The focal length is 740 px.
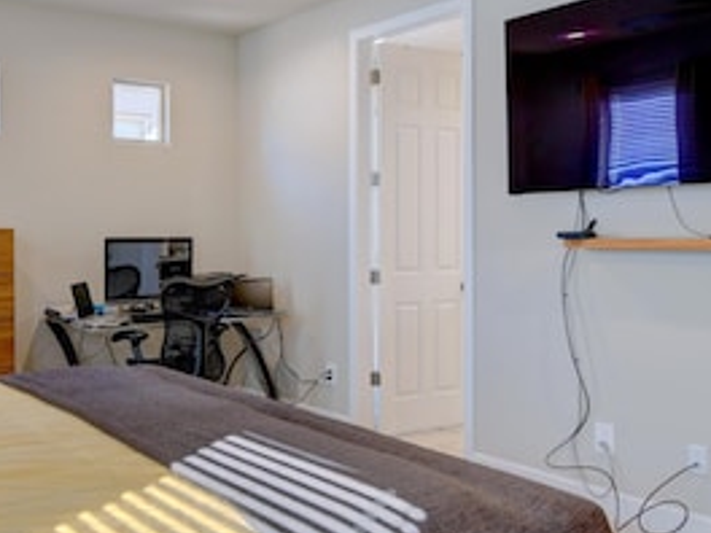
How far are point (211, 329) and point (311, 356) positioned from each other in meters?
0.72

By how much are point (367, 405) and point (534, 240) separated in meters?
1.52

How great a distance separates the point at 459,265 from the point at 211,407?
3134 millimetres

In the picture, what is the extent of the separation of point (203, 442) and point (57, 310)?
3080 millimetres

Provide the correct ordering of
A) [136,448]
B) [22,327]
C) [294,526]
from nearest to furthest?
[294,526] < [136,448] < [22,327]

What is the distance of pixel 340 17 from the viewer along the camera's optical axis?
15.4ft

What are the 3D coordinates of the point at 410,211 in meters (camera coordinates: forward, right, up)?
(4.82, 0.30, 0.35)

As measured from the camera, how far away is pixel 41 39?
443cm

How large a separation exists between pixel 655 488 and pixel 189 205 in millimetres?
3274

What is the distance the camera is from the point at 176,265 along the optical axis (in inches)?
195

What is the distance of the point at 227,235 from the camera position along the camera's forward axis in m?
5.43

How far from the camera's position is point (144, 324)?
14.6 ft

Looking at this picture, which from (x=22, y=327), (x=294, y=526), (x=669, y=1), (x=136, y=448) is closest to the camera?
(x=294, y=526)

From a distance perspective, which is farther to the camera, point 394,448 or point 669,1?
point 669,1

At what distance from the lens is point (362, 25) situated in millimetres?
4539

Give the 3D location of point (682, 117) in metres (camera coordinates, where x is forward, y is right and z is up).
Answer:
(3.29, 1.26, 0.61)

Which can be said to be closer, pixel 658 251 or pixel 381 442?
pixel 381 442

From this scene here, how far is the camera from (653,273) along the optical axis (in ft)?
11.3

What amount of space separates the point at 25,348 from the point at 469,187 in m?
2.86

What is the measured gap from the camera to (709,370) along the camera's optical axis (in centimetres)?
331

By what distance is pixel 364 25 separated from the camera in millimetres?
4527

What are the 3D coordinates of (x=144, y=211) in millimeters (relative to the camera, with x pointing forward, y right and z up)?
(4954, -1493, 383)

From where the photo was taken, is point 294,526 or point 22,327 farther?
point 22,327
